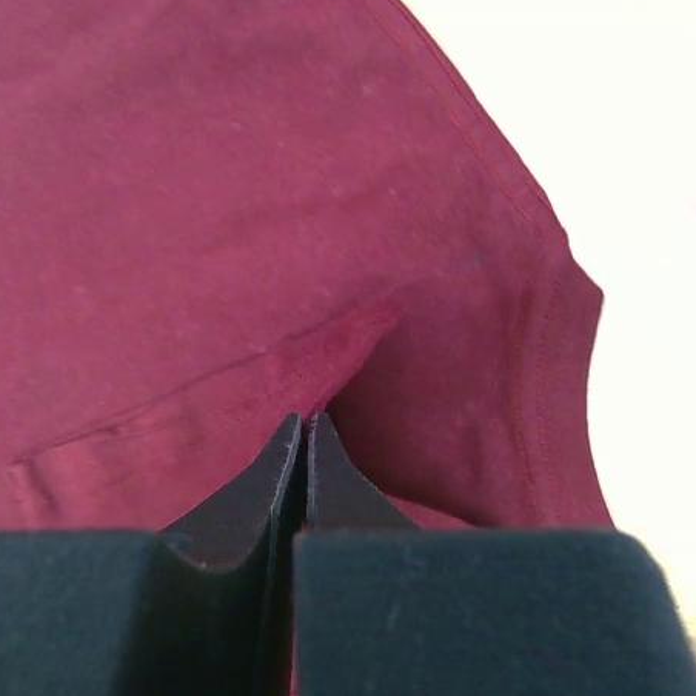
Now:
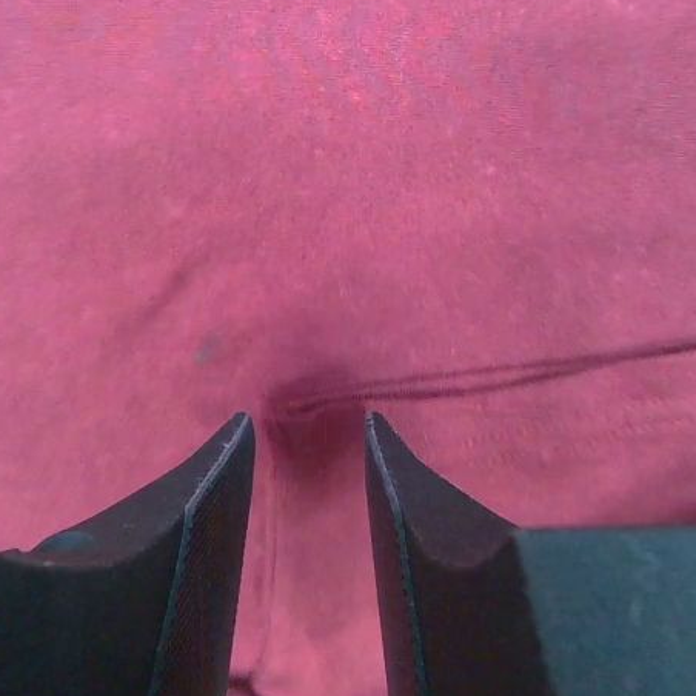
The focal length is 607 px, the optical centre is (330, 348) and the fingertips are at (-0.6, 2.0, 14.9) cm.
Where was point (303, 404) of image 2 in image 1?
[32, 454]
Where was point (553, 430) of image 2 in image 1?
[175, 440]
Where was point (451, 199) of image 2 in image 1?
[69, 311]
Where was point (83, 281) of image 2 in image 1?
out of view
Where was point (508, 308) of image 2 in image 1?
[125, 368]
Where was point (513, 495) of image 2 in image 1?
[169, 489]
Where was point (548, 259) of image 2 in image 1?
[135, 333]
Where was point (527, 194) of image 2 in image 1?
[107, 296]
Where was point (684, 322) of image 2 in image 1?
[231, 351]
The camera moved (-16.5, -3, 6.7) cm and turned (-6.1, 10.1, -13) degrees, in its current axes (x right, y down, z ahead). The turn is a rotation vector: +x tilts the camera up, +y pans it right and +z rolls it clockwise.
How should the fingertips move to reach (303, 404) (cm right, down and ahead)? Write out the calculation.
Same point in image 1: (32, 454)
Lens distortion: small
Corrected for the turn = (32, 454) rotated by (6.1, -10.1, 13) degrees = (-123, 307)
Parallax in x = -123 − 303 = -426 px
Pixels from centre = -123 − 330 = -453 px
Depth = (focal length × move right − pixels from centre × move ahead) ÷ parallax = (607 × (-16.5) − (-453) × 6.7) ÷ (-426) = (-10015.5 − (-3035.1)) ÷ (-426) = -6980.4 ÷ (-426) = 16.4 cm
Right of the camera = (x − centre x) × depth ÷ focal length = (303 − 330) × 16.4 ÷ 607 = -0.7 cm
Down from the camera = (y − centre y) × depth ÷ focal length = (404 − 348) × 16.4 ÷ 607 = 1.5 cm
Offset = (right, down, depth) − fingertips = (-0.7, 1.5, 16.4) − (-0.6, 2.0, 14.9) = (-0.1, -0.5, 1.5) cm
If I closed now, would that point be between the fingertips? maybe
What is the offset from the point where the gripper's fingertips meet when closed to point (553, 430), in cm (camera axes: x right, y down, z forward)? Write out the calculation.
Same point in image 1: (175, 440)
Lens distortion: small
Corrected for the turn = (175, 440) rotated by (6.1, -10.1, 13) degrees = (46, 327)
Parallax in x = 46 − 553 = -507 px
Pixels from centre = 46 − 330 = -284 px
Depth = (focal length × move right − pixels from centre × move ahead) ÷ parallax = (607 × (-16.5) − (-284) × 6.7) ÷ (-507) = (-10015.5 − (-1902.8)) ÷ (-507) = -8112.7 ÷ (-507) = 16.0 cm
Right of the camera = (x − centre x) × depth ÷ focal length = (553 − 330) × 16.0 ÷ 607 = 5.9 cm
Down from the camera = (y − centre y) × depth ÷ focal length = (430 − 348) × 16.0 ÷ 607 = 2.2 cm
Offset = (right, down, depth) − fingertips = (5.9, 2.2, 16.0) − (-0.6, 2.0, 14.9) = (6.5, 0.2, 1.1) cm
If I closed now, would that point be between the fingertips? no
